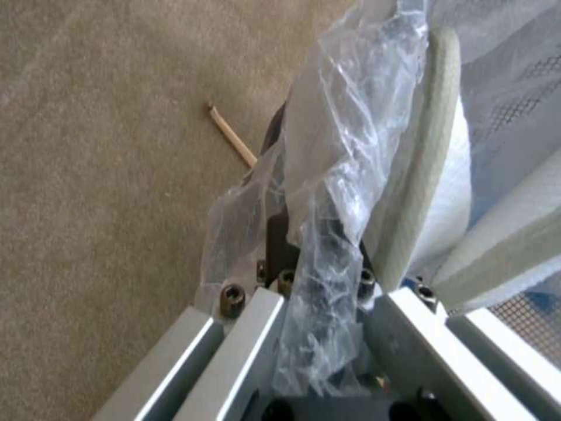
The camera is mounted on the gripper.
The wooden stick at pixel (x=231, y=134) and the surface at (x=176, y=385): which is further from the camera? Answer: the wooden stick at pixel (x=231, y=134)
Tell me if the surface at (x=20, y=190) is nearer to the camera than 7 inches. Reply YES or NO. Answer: NO
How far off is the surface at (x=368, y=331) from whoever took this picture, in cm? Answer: 10.1 centimetres
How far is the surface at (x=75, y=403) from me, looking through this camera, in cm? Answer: 36.4 centimetres
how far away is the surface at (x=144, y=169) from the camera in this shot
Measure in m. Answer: 0.464 metres
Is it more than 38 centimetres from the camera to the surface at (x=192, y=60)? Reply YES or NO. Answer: YES
